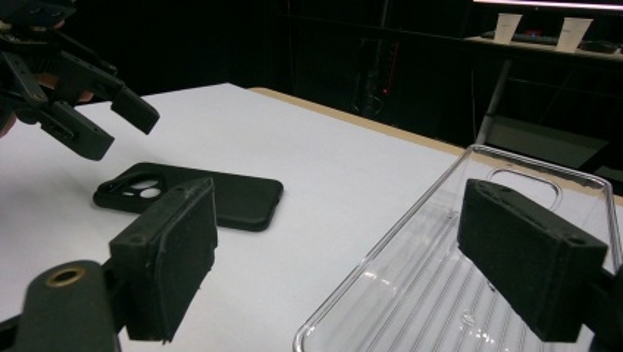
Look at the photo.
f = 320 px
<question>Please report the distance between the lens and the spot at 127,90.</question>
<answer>Looks like 27.8 centimeters.</answer>
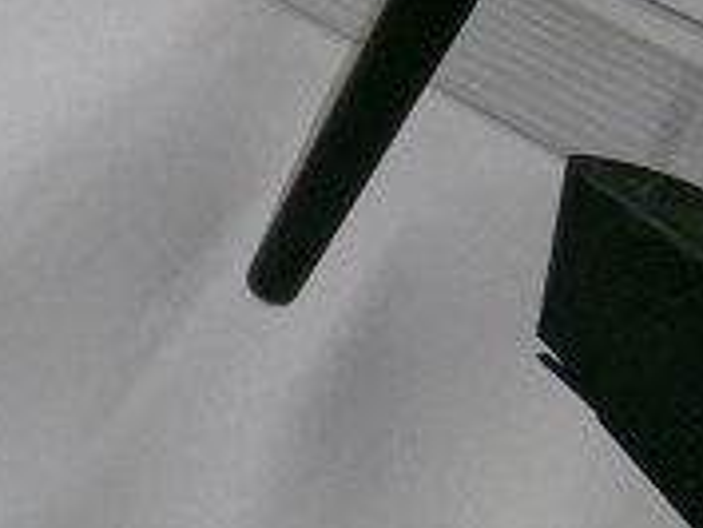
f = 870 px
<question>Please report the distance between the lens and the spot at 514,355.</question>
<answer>Looks like 28.8 centimeters.</answer>
